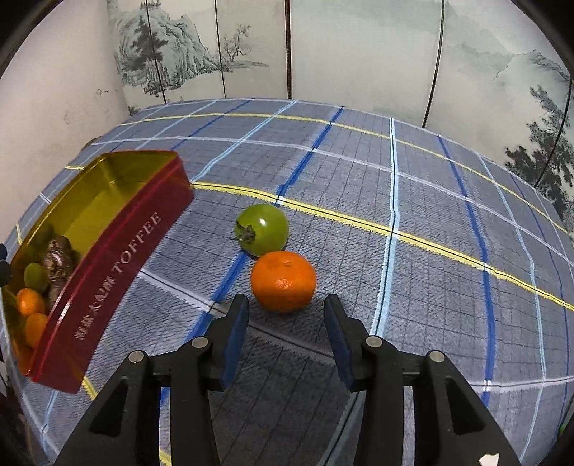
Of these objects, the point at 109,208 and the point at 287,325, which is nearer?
the point at 287,325

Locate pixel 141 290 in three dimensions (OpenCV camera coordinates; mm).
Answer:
(-110, 37, 140)

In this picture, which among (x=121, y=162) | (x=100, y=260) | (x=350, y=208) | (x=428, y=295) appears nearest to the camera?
(x=100, y=260)

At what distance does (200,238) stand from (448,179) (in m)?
0.305

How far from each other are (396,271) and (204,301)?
138 mm

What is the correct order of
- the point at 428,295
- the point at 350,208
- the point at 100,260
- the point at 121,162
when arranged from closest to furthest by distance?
the point at 100,260 → the point at 428,295 → the point at 350,208 → the point at 121,162

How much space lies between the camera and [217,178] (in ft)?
0.731

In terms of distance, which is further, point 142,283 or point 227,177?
point 227,177

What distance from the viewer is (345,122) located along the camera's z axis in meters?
0.326

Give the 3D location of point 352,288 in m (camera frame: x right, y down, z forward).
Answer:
(0.045, 0.030, 0.141)

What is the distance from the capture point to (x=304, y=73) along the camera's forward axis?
60.1 centimetres

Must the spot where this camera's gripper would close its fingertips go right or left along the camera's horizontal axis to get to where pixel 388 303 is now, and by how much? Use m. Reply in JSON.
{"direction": "right", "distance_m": 0.068}

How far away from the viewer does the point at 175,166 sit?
16.6 centimetres

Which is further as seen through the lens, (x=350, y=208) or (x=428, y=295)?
(x=350, y=208)

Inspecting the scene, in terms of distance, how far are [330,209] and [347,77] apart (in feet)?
2.176

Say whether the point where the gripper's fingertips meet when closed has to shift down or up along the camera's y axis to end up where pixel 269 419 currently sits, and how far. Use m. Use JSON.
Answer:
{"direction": "down", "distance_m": 0.059}

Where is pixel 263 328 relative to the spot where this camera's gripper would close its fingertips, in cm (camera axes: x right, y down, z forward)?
(-1.4, 1.5, -0.3)

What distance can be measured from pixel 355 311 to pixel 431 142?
13.97 inches

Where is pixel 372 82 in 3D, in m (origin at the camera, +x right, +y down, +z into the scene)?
(0.288, -0.526, 0.539)

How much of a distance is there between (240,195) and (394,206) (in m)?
0.147

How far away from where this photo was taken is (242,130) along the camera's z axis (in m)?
0.306

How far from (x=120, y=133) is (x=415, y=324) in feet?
2.221

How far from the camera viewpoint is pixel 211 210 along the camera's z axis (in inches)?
7.57

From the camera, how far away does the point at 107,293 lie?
0.394 feet

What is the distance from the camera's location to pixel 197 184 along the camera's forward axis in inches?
8.58

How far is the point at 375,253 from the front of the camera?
0.521 feet

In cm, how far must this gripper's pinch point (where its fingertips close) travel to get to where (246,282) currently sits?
3.3
